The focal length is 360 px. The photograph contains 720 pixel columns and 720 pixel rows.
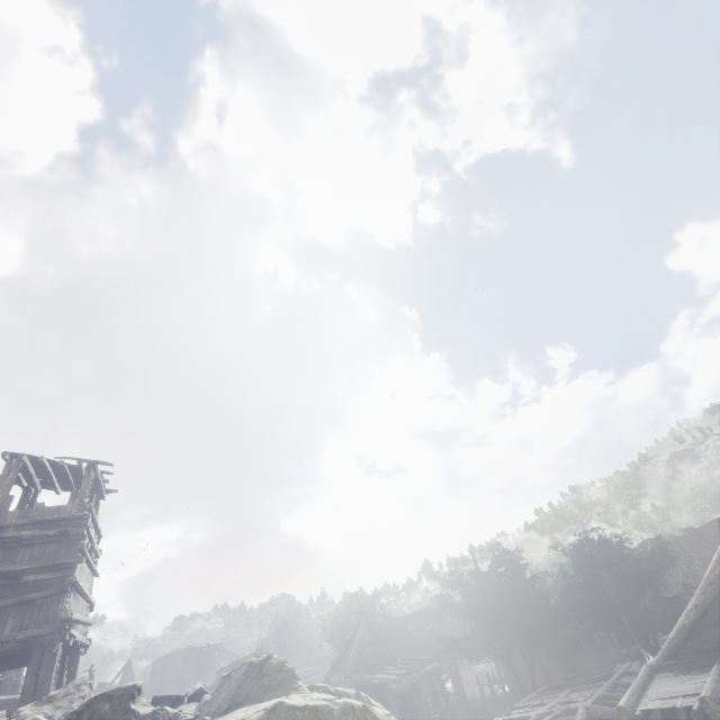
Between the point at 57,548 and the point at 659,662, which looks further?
the point at 57,548

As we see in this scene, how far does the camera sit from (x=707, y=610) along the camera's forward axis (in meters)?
10.2

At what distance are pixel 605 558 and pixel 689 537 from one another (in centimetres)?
4379

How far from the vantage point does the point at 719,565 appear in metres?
9.97

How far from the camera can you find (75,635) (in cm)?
1178

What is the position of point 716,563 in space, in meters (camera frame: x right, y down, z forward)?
(9.93, 5.66, 10.04)

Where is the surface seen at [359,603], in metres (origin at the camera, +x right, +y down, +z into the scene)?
(-0.06, 27.06, 40.00)

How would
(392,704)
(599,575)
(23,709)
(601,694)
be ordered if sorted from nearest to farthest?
(23,709) → (601,694) → (392,704) → (599,575)

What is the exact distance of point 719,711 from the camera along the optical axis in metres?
8.21

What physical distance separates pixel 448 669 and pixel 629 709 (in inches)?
1527

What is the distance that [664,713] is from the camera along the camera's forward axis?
1033 cm

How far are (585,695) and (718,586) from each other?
503 inches

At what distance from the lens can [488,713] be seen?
3406cm

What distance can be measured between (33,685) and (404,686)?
822 inches

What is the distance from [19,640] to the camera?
10.2m

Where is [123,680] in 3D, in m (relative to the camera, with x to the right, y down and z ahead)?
(-35.09, 47.43, 53.34)

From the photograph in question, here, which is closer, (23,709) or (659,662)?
(23,709)

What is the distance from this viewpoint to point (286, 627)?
5909cm

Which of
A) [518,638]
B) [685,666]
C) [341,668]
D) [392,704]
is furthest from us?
[341,668]

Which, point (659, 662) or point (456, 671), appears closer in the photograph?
point (659, 662)

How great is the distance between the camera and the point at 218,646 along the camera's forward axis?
189 ft

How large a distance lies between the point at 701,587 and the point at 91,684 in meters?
16.2

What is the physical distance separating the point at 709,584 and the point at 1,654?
20545mm
